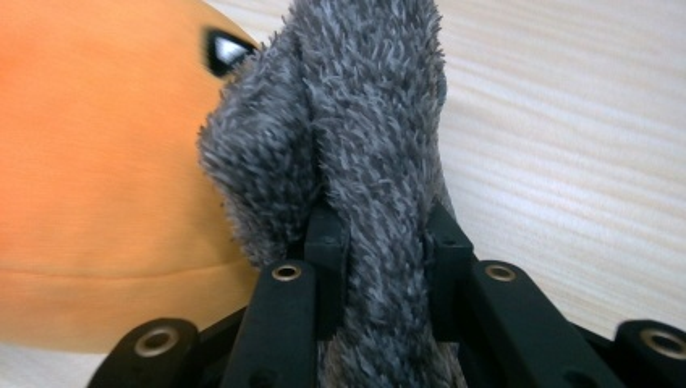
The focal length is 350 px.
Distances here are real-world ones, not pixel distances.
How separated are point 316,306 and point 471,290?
0.101 feet

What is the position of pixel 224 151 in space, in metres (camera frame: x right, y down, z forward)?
(-0.027, -0.010, 0.081)

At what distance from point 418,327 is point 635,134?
18.1 cm

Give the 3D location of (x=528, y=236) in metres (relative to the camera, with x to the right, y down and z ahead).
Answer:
(0.086, 0.020, 0.162)

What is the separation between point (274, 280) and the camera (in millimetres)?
69

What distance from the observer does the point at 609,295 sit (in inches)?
5.97

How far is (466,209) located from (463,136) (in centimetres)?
4.0

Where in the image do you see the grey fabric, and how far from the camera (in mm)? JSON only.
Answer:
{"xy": [364, 122], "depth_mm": 81}

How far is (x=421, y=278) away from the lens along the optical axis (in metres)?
0.078

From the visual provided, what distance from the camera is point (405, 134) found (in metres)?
0.081

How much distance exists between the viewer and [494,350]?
2.22 inches

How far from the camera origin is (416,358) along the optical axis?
7.7 cm

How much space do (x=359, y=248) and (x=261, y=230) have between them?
0.027m

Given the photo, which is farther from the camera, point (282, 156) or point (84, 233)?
point (84, 233)

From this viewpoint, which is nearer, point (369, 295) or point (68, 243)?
point (369, 295)

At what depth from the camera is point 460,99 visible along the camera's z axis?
190 millimetres

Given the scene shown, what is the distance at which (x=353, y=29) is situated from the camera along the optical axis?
0.083 meters

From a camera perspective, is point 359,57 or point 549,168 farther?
point 549,168
